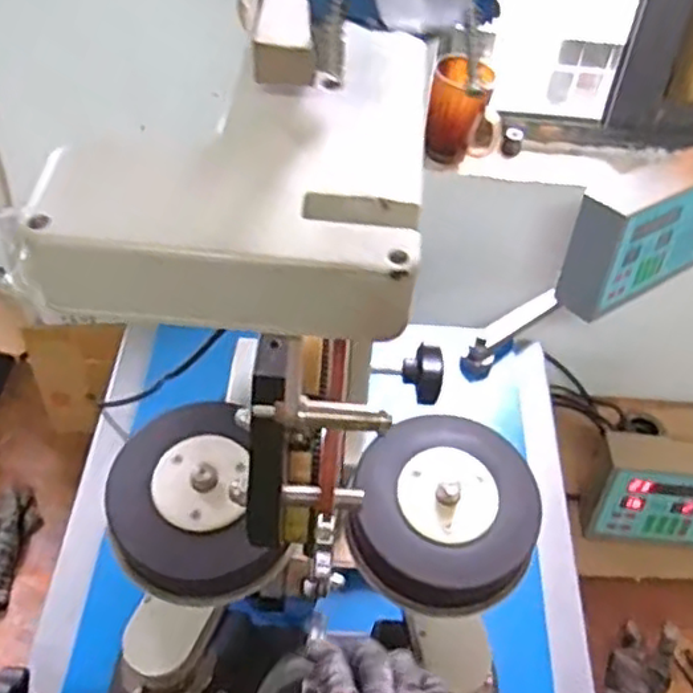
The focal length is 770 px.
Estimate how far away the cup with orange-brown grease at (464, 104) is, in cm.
96.7
